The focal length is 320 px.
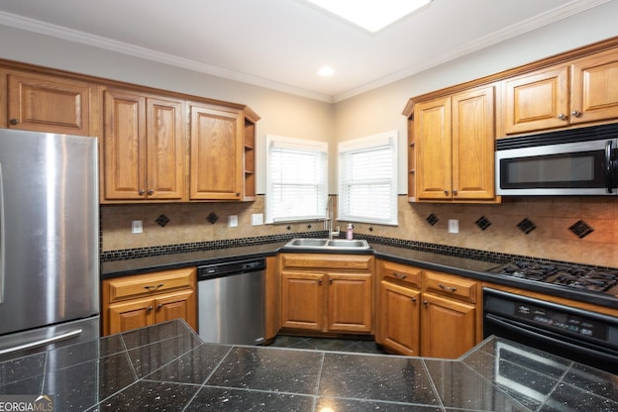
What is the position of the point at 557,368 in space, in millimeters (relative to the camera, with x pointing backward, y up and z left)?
(-922, -463, -705)

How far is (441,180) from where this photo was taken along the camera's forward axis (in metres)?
2.71

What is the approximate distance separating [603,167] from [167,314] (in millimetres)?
3031

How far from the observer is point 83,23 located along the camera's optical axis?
2.39 meters

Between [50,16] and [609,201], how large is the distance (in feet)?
13.4

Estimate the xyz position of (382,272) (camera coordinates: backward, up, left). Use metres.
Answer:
(-2.91, -0.60, -0.66)

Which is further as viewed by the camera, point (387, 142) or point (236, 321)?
point (387, 142)

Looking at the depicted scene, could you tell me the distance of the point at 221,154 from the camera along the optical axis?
299cm

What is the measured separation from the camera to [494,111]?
2382mm

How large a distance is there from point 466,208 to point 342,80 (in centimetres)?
188

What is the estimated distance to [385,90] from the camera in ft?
11.5

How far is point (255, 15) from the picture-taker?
229cm

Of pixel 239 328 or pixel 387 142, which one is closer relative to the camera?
pixel 239 328

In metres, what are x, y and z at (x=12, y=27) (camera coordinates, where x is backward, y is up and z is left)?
(-2.33, 1.29, 2.15)

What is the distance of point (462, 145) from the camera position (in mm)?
2560

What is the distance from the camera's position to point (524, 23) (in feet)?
7.88

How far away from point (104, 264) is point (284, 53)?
232 centimetres

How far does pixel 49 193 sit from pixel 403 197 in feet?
9.62

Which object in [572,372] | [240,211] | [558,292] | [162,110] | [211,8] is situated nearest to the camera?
[572,372]

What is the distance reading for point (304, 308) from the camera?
310 cm

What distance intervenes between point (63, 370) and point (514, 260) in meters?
2.85

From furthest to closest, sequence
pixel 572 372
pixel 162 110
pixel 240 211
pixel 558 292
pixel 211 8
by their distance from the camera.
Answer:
pixel 240 211
pixel 162 110
pixel 211 8
pixel 558 292
pixel 572 372

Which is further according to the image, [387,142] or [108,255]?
[387,142]
